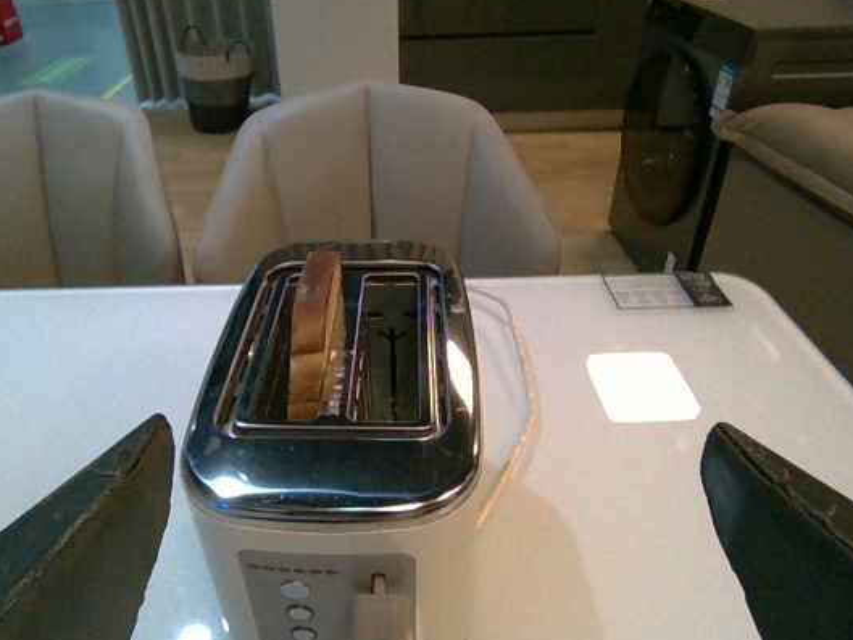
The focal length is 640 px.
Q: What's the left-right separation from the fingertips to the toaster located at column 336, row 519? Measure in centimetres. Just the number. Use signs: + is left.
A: +2.9
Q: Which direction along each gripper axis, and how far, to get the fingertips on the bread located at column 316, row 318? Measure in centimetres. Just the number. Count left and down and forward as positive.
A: (+4.5, +11.7, +22.4)
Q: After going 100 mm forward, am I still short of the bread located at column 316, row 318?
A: Yes
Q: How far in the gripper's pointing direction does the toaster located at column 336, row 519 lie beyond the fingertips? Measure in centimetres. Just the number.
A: 12.1
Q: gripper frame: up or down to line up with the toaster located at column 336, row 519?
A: down
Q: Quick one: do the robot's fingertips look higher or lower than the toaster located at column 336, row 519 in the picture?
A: Higher
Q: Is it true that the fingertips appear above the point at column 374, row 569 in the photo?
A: Yes
